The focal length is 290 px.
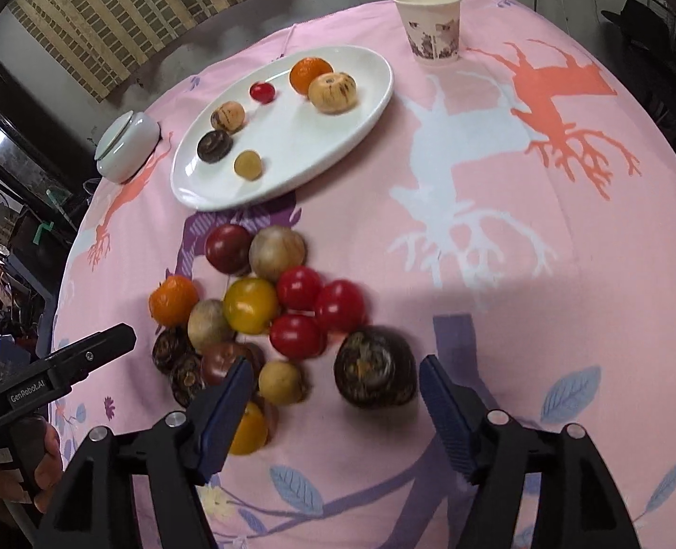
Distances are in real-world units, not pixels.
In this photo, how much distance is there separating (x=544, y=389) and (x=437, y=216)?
0.130 metres

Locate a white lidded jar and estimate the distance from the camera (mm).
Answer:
(126,145), 357 mm

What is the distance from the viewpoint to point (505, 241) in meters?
0.162

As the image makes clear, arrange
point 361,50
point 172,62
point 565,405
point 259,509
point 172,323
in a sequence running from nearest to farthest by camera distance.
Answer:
point 565,405 → point 259,509 → point 172,323 → point 361,50 → point 172,62

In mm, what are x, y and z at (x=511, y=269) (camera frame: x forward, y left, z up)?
(156, -106, 4)

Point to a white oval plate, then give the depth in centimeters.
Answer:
[304, 137], 25.8 centimeters

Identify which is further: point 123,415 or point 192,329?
point 123,415

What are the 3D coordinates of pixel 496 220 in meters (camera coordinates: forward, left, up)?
(0.169, -0.103, 0.036)

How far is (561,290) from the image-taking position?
13.8 centimetres

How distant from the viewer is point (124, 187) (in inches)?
15.68

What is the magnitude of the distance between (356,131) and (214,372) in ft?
0.629

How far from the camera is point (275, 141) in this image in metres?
0.271

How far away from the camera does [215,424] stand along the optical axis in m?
0.073

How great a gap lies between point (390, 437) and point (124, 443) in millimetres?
137

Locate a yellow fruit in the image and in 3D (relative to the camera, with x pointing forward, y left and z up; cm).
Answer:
(250, 305), at (17.5, 5.5, -1.9)

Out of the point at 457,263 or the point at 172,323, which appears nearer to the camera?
the point at 457,263

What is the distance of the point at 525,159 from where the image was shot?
171 millimetres

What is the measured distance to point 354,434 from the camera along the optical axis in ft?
0.508

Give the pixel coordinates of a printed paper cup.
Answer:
(433,25)

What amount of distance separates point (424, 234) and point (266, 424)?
0.160 metres

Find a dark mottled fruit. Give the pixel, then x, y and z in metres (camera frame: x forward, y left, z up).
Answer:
(374,366), at (0.144, -0.019, -0.047)

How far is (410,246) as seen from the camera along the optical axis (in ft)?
0.611
